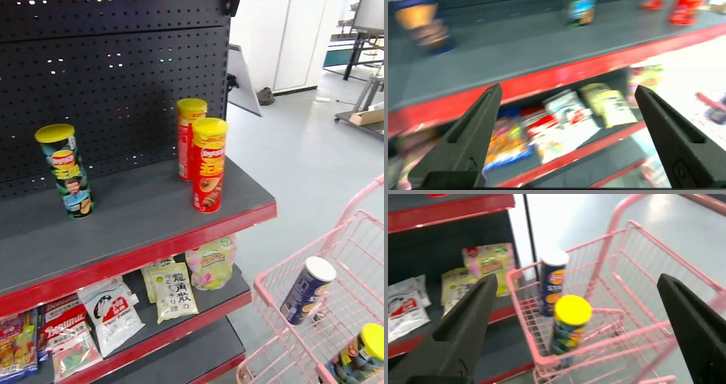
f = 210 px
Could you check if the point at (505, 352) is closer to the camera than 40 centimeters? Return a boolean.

false

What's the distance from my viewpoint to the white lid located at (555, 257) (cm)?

About 50.8 centimeters.

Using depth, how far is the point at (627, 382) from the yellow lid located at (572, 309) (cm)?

Approximately 83.5 centimeters.

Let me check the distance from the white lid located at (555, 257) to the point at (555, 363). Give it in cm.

Straight line: 24.1 centimeters.

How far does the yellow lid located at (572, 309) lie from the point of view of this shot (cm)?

I'd say 38.3 centimeters.

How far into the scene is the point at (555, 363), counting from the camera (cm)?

41.4 centimeters or so.

